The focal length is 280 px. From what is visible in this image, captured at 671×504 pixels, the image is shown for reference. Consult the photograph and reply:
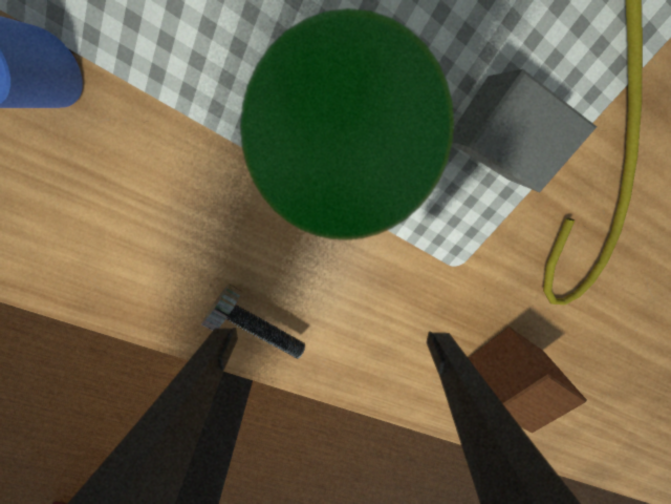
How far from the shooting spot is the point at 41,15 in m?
0.12

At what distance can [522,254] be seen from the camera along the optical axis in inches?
7.00

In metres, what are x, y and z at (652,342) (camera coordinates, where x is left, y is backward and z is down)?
(-0.247, -0.217, 0.071)

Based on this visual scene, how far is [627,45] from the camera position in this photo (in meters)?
0.13

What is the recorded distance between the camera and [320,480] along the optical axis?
6.420 ft

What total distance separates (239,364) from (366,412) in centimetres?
12.0

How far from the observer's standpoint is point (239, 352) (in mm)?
212

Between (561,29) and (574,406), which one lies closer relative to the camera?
(561,29)

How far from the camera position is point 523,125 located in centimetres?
11.5

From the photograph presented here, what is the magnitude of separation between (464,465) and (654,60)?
2471 mm

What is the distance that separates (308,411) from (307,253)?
1.69 metres

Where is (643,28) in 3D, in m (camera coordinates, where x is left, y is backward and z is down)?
(-0.137, -0.124, -0.099)

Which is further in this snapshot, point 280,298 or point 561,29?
point 280,298

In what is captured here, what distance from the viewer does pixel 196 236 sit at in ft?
0.55

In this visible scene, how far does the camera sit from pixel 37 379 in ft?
4.69

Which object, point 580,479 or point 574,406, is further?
point 580,479

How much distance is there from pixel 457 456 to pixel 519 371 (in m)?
2.21
